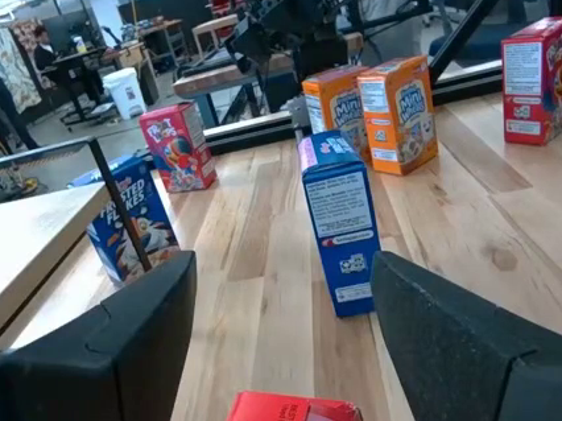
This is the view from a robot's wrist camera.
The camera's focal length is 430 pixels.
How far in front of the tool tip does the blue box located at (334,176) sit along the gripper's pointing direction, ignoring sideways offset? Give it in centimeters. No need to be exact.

roughly 17 cm

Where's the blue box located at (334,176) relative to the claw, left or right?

right

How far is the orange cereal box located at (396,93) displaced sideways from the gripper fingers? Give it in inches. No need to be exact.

right: 6 in

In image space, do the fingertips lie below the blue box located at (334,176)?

yes

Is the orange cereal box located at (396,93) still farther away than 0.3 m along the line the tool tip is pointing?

yes

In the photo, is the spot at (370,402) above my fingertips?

no

